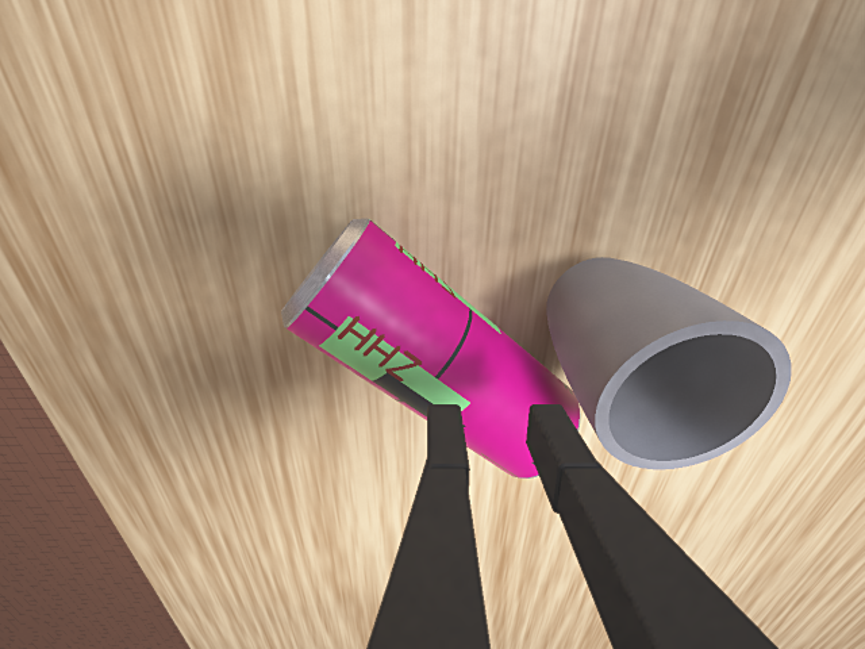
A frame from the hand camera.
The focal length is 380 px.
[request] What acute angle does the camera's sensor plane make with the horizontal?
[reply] 29 deg
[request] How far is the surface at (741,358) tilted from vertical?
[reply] 1 deg
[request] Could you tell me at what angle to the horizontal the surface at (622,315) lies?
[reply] 89 deg
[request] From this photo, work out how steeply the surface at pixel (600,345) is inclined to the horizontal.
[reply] 89 deg
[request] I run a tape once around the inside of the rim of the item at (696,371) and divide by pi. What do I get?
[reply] 52mm
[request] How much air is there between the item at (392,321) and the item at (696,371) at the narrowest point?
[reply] 7mm
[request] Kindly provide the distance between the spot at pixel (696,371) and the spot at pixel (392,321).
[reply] 122mm
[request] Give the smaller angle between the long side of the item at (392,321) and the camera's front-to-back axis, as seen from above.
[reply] 45 deg
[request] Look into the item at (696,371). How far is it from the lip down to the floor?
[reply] 72mm
